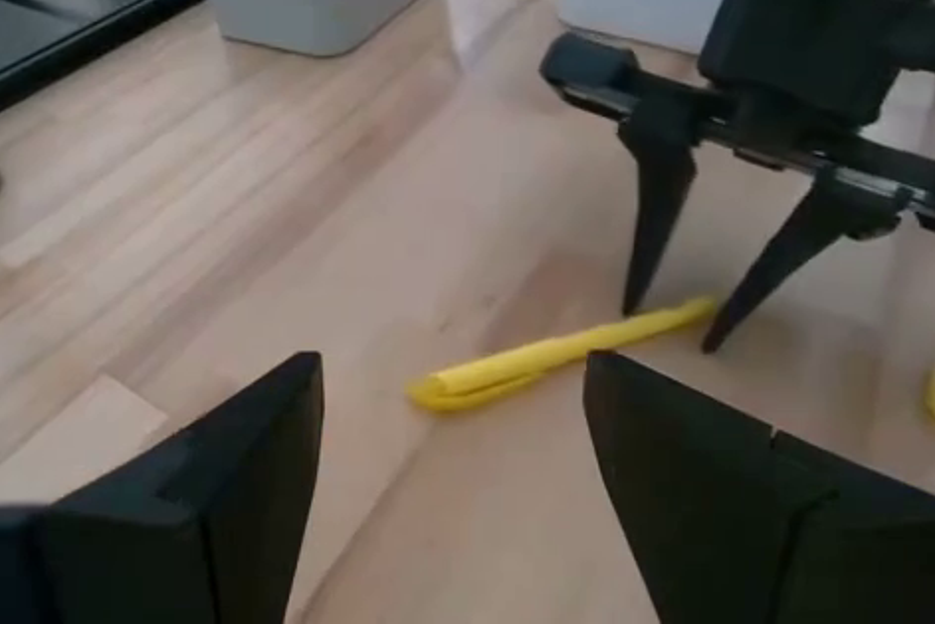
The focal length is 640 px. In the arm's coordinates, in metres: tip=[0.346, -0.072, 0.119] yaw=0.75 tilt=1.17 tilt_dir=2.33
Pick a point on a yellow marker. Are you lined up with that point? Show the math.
Yellow marker: at (478, 383)
Going straight down, the gripper lands: below the image
Gap right in the image ≈ 0.017 m
Gap up in the image ≈ 0.089 m
Image right, in the arm's axes = (cos(yaw), sin(yaw)) = (cos(0.75), sin(0.75)) = (0.732, 0.682)
Image up, in the arm's axes = (-sin(yaw), cos(yaw)) = (-0.682, 0.732)
Move = gap right × image right + gap up × image up = 0.017 × (0.732, 0.682) + 0.089 × (-0.682, 0.732) = (-0.048, 0.077) m
New position = tip + move = (0.346, -0.072) + (-0.048, 0.077) = (0.298, 0.005) m
Distance to move = √((-0.048)² + 0.077²) = 0.091 m
Lined up (within 0.02 m)? 0.091 ≥ 0.02, so no
